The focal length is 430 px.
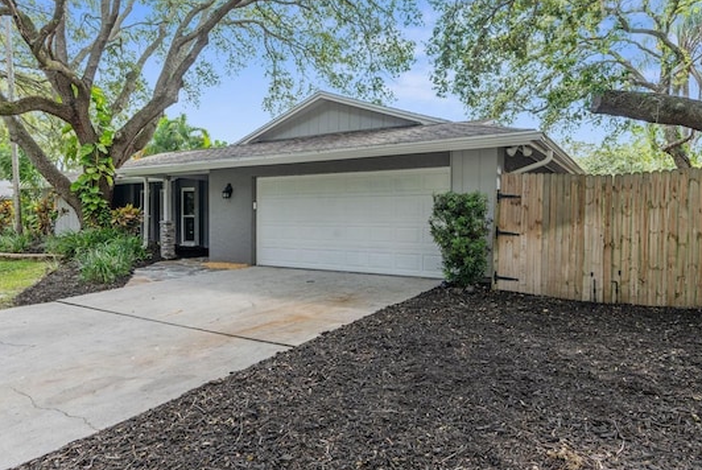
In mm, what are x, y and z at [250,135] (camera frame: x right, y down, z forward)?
(-2787, -2739, 11786)

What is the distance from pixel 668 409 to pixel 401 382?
1.68 m

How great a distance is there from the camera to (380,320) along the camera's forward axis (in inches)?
200

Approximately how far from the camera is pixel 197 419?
8.76ft

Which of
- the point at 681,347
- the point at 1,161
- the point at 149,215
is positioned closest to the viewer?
the point at 681,347

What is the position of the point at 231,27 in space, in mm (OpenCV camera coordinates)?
(-3874, -6719, 13848)

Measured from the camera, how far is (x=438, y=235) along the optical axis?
22.3ft

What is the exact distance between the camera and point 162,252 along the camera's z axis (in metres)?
11.4

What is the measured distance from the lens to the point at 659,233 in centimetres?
566

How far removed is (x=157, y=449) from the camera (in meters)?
2.32

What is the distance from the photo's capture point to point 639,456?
2.27m

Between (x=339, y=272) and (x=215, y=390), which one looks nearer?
(x=215, y=390)

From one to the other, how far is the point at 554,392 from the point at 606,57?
35.5 feet

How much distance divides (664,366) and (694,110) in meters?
4.36

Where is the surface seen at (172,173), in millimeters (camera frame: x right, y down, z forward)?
(-4696, -1608, 11161)

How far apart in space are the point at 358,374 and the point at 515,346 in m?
1.61

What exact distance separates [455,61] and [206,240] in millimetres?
9665

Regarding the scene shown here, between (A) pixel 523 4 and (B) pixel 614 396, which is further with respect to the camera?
(A) pixel 523 4

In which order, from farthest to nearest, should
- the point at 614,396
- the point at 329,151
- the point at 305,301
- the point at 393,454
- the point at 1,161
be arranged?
the point at 1,161
the point at 329,151
the point at 305,301
the point at 614,396
the point at 393,454

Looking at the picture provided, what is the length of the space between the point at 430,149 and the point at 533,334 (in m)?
3.73

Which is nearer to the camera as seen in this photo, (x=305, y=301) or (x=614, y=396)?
(x=614, y=396)

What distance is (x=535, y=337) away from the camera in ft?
14.4

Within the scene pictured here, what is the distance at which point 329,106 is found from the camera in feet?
35.7
